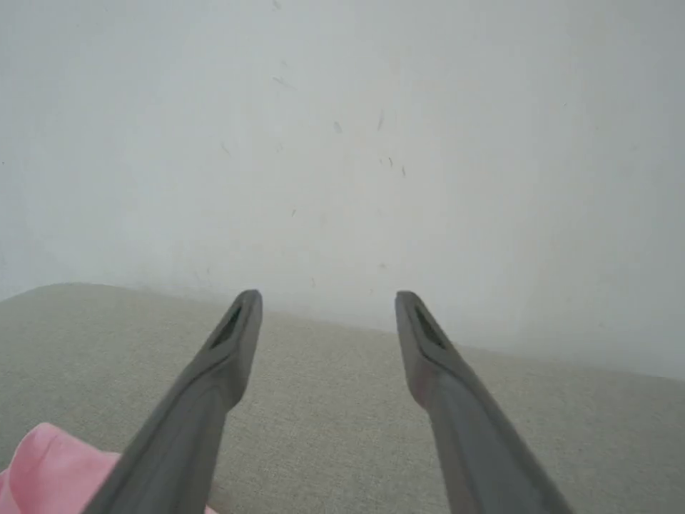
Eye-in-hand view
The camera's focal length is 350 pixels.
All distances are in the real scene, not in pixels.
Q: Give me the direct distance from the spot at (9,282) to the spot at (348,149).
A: Roughly 115 centimetres in a straight line.
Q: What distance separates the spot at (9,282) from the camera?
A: The spot at (9,282) sits about 100 centimetres away.
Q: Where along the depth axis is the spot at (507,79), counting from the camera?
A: About 42 centimetres.
